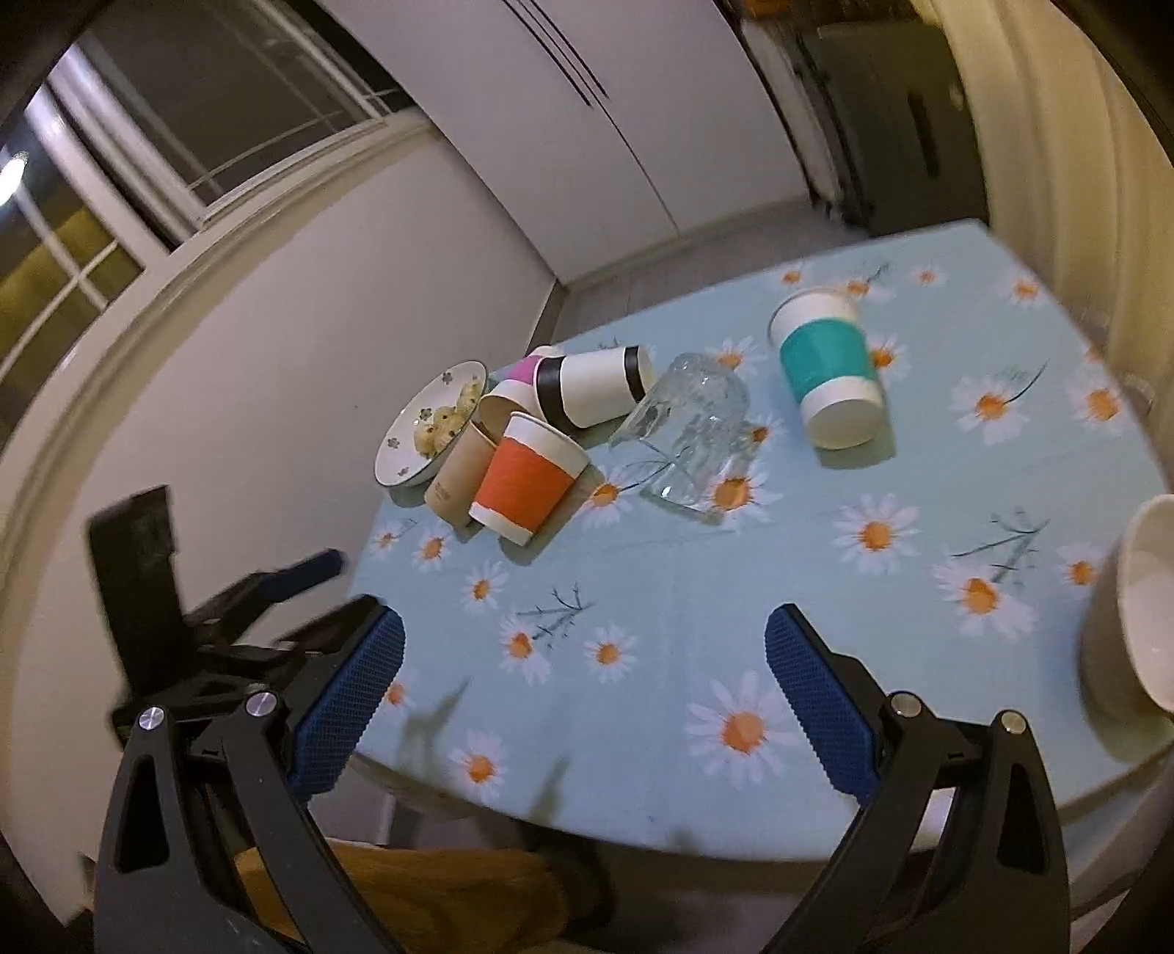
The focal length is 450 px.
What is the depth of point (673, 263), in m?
1.409
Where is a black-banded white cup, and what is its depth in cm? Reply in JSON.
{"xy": [594, 385], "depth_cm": 36.6}
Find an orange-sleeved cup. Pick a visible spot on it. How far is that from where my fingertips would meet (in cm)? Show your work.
Where the fingertips would meet: at (585, 612), depth ~ 12.9 cm
Orange-sleeved cup: at (528, 477), depth ~ 34.5 cm
Ahead = object depth - fingertip depth = 34.5 - 12.9 = 21.6 cm
Right of the fingertips ~ -4.2 cm
Down from the fingertips ~ -4.4 cm
Distance = sqrt(ahead**2 + right**2 + down**2) = sqrt(21.6**2 + (-4.2)**2 + (-4.4)**2) = 22.4 cm
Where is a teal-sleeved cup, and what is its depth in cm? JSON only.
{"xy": [829, 370], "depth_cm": 23.4}
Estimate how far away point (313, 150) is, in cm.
74.5
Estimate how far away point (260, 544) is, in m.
0.621
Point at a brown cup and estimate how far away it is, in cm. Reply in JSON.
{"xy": [458, 470], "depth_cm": 40.0}
